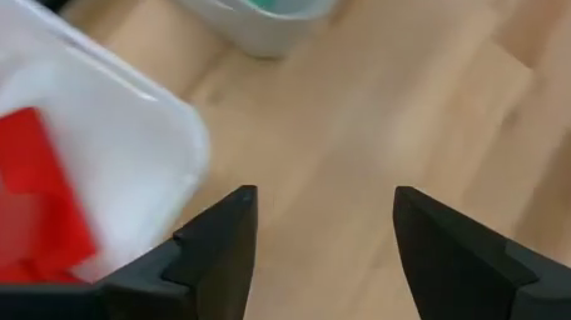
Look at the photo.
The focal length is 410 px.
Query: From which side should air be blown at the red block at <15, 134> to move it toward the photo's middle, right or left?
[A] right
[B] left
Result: B
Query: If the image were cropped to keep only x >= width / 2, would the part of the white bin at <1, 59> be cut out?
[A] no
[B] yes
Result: B
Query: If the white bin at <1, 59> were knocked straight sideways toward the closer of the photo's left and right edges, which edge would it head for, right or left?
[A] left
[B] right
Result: A
